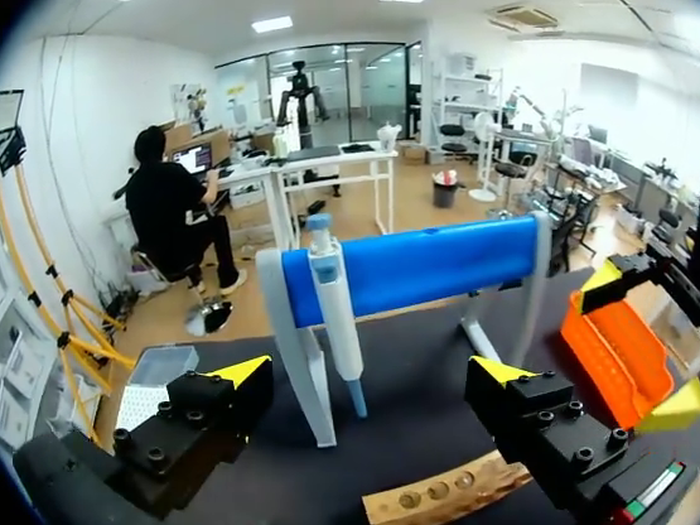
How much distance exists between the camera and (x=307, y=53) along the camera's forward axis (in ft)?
13.640

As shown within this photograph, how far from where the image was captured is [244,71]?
419.3cm

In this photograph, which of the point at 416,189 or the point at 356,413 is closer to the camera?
the point at 356,413

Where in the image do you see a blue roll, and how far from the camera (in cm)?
(419,266), 23.0 cm

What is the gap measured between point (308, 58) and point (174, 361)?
5779mm

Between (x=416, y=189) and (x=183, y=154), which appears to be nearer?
(x=183, y=154)

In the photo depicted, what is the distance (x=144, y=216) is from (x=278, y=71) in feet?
16.196

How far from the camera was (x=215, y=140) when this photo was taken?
9.015 feet

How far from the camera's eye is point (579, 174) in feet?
4.093

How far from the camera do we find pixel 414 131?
521.7 cm

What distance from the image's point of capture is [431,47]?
10.693ft

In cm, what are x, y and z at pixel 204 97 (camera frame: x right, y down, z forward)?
(-274.8, -302.7, 373.6)

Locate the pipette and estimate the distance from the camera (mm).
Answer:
(332,313), 199 mm

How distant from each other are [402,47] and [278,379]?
20.036ft

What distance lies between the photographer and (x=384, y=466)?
279 mm

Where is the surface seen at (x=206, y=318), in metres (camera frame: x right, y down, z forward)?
(-0.958, 0.368, 1.568)

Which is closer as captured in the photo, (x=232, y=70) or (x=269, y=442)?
(x=269, y=442)

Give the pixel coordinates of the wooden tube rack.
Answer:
[450,496]

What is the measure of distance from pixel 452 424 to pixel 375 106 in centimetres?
583.6

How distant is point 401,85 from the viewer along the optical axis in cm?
468.9
